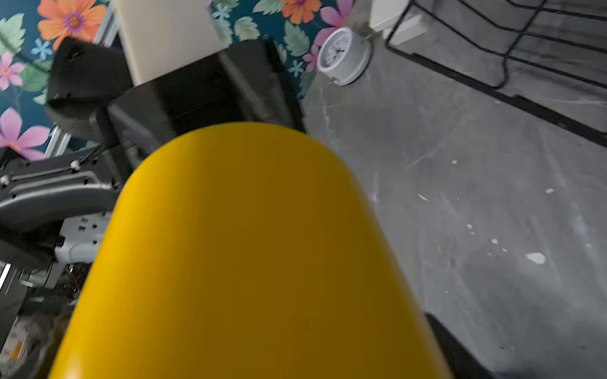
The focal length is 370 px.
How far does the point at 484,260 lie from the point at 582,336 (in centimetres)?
8.5

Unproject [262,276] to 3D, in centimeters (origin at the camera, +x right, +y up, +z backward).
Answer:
(-0.7, -1.3, -6.6)

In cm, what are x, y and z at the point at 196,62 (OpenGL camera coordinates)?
(-5.1, 5.7, -16.7)

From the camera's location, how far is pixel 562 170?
1.207 feet

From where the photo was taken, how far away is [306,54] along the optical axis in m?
0.791

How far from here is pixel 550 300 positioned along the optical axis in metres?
0.354

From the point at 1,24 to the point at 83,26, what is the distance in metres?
0.135

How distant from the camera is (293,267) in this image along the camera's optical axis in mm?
68

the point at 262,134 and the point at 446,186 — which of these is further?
the point at 446,186

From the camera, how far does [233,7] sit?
0.686 m

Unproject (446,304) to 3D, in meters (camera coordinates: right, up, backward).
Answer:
(0.137, -0.102, -0.420)

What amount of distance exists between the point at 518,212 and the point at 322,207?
1.188ft

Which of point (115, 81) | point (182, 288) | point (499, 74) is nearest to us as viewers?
point (182, 288)

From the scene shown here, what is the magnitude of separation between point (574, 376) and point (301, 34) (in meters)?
0.644

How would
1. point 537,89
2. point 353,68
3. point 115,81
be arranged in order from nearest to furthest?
1. point 115,81
2. point 537,89
3. point 353,68

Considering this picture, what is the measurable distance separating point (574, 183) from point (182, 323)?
0.387m

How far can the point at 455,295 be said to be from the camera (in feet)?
1.366

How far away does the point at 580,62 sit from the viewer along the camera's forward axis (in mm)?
372

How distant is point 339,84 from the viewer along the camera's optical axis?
642mm

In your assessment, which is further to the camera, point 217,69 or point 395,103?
point 395,103

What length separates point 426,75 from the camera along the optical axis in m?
0.515

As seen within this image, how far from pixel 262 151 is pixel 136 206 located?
0.101ft

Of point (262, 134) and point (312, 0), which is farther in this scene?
point (312, 0)
